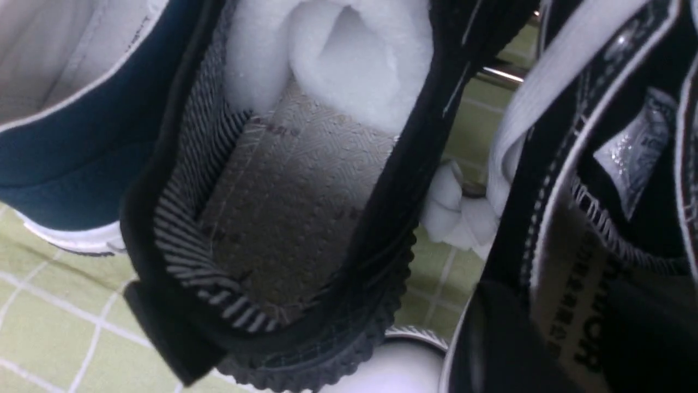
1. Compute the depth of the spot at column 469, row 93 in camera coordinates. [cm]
Somewhere near 29.1 centimetres.
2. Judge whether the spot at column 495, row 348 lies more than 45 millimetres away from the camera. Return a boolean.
True
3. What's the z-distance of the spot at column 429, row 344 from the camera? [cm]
Roughly 19.6 centimetres.
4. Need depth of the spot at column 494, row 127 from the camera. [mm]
281 millimetres from the camera.
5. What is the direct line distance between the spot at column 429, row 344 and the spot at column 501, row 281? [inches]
Best guess: 3.7 inches.
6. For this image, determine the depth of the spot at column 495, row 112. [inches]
11.2 inches from the camera.
